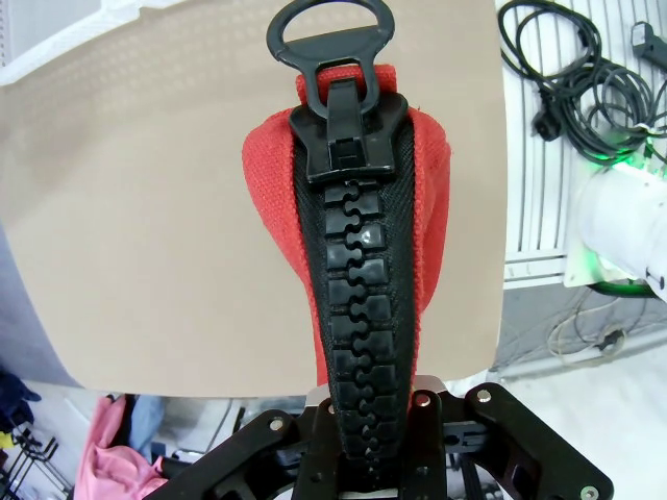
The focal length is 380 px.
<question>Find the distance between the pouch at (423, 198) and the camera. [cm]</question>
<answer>9.4</answer>
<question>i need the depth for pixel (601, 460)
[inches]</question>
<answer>39.8</answer>
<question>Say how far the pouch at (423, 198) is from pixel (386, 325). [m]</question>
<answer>0.035</answer>
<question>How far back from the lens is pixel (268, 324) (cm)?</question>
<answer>39.5</answer>
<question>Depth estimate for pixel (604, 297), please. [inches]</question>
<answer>52.9</answer>
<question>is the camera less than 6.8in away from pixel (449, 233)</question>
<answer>nope</answer>
